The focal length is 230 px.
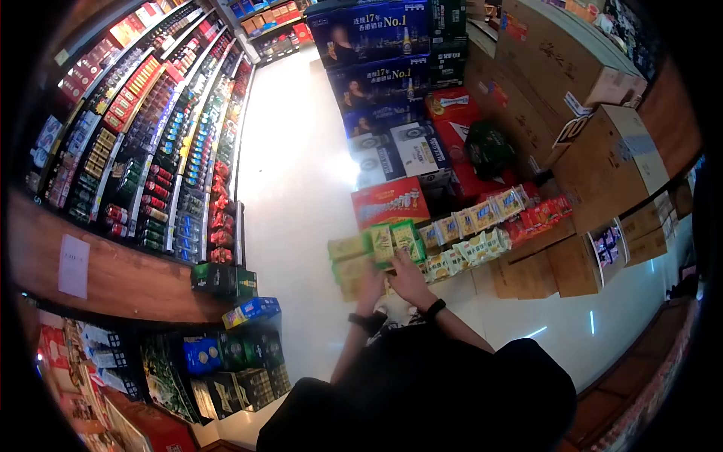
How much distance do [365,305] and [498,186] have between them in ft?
2.42

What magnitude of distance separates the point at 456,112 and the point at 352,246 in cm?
84.0

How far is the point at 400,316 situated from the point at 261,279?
3.871 feet

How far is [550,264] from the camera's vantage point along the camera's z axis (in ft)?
2.56

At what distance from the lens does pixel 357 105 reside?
0.84 m

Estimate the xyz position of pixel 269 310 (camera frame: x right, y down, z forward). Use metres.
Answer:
(-0.647, 0.647, 1.494)

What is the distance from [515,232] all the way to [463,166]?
14.77 inches

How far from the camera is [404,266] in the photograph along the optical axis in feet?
1.85

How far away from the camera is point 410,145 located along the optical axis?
3.082 feet

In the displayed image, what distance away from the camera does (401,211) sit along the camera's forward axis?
34.23 inches

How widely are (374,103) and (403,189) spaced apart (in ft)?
1.20

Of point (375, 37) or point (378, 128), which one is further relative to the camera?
point (378, 128)

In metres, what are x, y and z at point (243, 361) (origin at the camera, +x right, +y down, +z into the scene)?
(-0.785, 0.948, 1.204)

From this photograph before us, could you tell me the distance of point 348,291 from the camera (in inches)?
27.87

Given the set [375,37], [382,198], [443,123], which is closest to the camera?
[375,37]

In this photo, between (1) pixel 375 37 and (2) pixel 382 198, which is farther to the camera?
(2) pixel 382 198

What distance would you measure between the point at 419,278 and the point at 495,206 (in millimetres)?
332

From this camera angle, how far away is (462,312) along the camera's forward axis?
1.42m

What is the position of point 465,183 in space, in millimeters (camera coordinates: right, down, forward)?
(429, -150, 859)

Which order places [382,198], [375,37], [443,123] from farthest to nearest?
[443,123] > [382,198] > [375,37]

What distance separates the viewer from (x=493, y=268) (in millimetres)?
1344

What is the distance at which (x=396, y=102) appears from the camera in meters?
0.84
